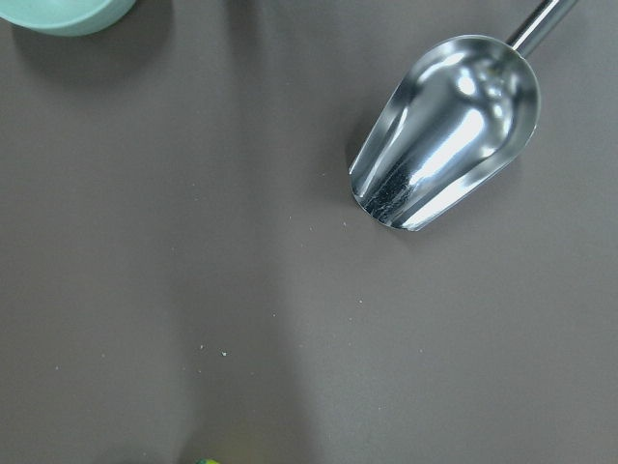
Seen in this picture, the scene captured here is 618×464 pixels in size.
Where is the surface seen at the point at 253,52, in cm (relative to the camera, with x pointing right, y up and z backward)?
(-4.6, 14.4, -36.3)

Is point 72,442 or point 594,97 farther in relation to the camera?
point 72,442

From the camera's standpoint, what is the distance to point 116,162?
36.8cm

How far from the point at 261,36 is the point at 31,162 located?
21.8 centimetres

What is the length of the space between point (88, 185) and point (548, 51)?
0.387 meters

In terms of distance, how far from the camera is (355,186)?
0.349m

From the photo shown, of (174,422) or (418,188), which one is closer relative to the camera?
(418,188)

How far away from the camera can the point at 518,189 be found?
1.164ft

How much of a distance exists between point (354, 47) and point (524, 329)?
0.863 feet

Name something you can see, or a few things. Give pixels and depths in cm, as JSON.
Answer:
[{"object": "metal scoop", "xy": [444, 135], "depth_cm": 33.2}]

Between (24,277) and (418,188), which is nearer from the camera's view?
(418,188)

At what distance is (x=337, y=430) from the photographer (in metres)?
0.364

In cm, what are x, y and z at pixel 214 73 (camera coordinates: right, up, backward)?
(-7.8, 12.8, -36.4)

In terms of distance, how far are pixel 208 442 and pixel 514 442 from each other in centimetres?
24.8

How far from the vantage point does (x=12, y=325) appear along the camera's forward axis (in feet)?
1.227

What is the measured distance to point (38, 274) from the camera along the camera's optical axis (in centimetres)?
37.2

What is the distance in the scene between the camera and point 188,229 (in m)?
0.367

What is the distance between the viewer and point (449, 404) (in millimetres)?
360
